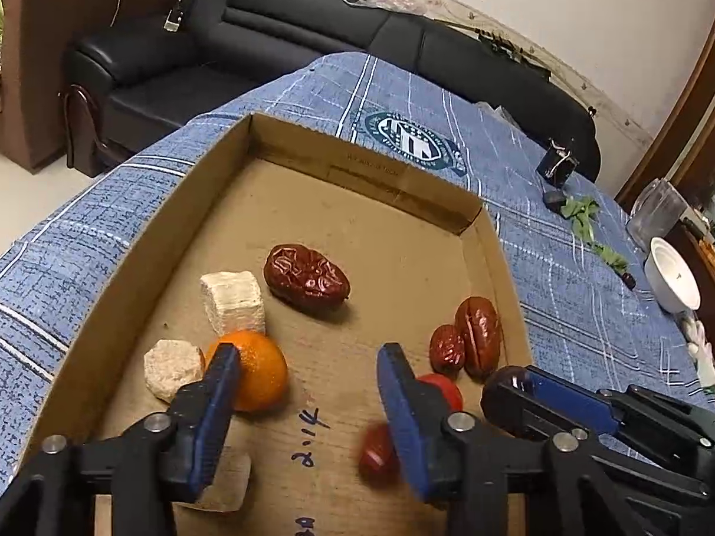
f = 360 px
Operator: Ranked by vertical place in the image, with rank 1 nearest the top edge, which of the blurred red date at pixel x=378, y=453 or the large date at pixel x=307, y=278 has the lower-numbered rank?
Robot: the large date
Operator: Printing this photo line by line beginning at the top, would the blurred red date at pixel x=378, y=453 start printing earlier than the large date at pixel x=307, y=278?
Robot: no
